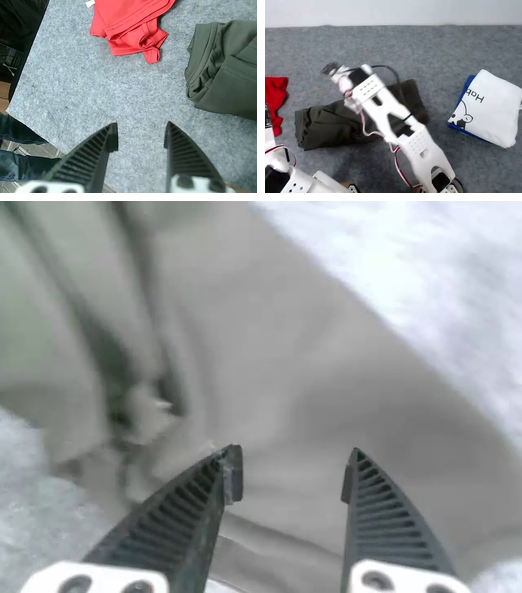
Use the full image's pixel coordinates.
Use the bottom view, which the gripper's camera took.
Where along the depth axis is the surface at column 42, row 262, counting from the camera? No need to be exact. Answer in a sentence.

As far as I can tell, the surface at column 42, row 262 is 149 millimetres from the camera.

Say how far the surface at column 375, row 253 is from the surface at column 43, row 562. No need to be exact. Answer in a sentence.

The surface at column 43, row 562 lies at a distance from the surface at column 375, row 253 of about 230 millimetres.

Is the surface at column 375, row 253 nearer the camera than the surface at column 43, row 562, or is it the reverse? Answer in a sentence.

Depth-wise, of the surface at column 375, row 253 and the surface at column 43, row 562, the nearer is the surface at column 375, row 253.

Find the distance between the olive shirt @ column 310, row 363 and the surface at column 150, row 438. No need to be exact. Answer in a sentence.

The direct distance between the olive shirt @ column 310, row 363 and the surface at column 150, row 438 works out to 84 millimetres.

How far off is the olive shirt @ column 310, row 363 from whoever took this picture? No need to be exact. Answer in a sentence.

Relative to the camera, the olive shirt @ column 310, row 363 sits at a depth of 167 millimetres.

depth of the surface at column 328, row 312
No need to be exact. Answer in a sentence.

The surface at column 328, row 312 lies at roughly 159 millimetres from the camera.

From the camera's point of view, which is nearer: the surface at column 150, row 438 or the surface at column 469, row 241? Answer in a sentence.

The nearer to the camera, of the surface at column 150, row 438 and the surface at column 469, row 241, is the surface at column 469, row 241.

